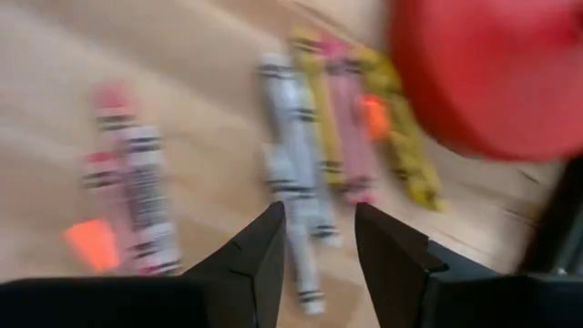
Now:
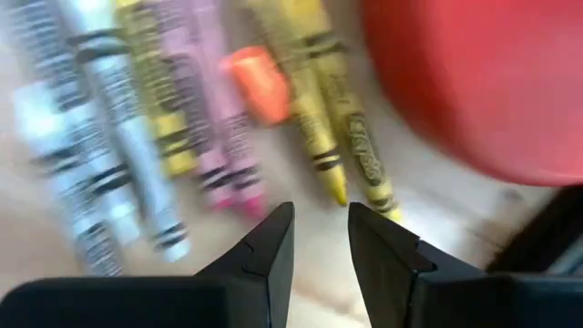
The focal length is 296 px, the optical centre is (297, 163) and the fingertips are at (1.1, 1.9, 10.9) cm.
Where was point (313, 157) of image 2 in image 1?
[398, 171]
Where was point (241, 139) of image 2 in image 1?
[362, 160]
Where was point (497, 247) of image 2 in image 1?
[530, 219]
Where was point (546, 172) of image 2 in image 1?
[540, 150]
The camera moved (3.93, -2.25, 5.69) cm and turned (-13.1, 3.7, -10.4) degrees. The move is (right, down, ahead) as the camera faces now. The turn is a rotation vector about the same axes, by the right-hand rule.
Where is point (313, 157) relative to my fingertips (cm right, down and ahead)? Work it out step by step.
Same point in image 1: (398, 171)
Lens distortion: small
Corrected for the turn = (398, 171) rotated by (13.1, -3.7, 10.4) degrees = (381, 120)
Shift in x = 381 − 313 = 68 px
Pixels from centre = 381 − 297 = 84 px
Depth = (focal length × move right − pixels from centre × move ahead) / shift = (296 × 3.93 − 84 × 5.69) / 68 = (1163.28 − 477.96) / 68 = 685.32 / 68 = 10.1 cm
Right of the camera = (x − centre x) × depth / focal length = (313 − 297) × 10.1 / 296 = 0.5 cm
Down from the camera = (y − centre y) × depth / focal length = (157 − 163) × 10.1 / 296 = -0.2 cm
From the fingertips = (right, down, depth) − fingertips = (0.5, -0.2, 10.1) − (1.1, 1.9, 10.9) = (-0.6, -2.1, -0.8) cm
If I closed now, would that point be between the fingertips? no
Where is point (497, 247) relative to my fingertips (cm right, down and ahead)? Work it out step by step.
Same point in image 1: (530, 219)
Lens distortion: small
Corrected for the turn = (530, 219) rotated by (13.1, -3.7, 10.4) degrees = (487, 186)
Shift in y = 186 − 247 = -61 px
Pixels from centre = 186 − 163 = 23 px
Depth = (focal length × move down − pixels from centre × move ahead) / shift = (296 × (-2.25) − 23 × 5.69) / (-61) = (-666 − 130.87) / (-61) = -796.87 / (-61) = 13.1 cm
Right of the camera ≈ 9.0 cm
Down from the camera ≈ 3.8 cm
From the fingertips = (right, down, depth) − fingertips = (9.0, 3.8, 13.1) − (1.1, 1.9, 10.9) = (7.9, 1.9, 2.2) cm
If I closed now, would that point be between the fingertips? no
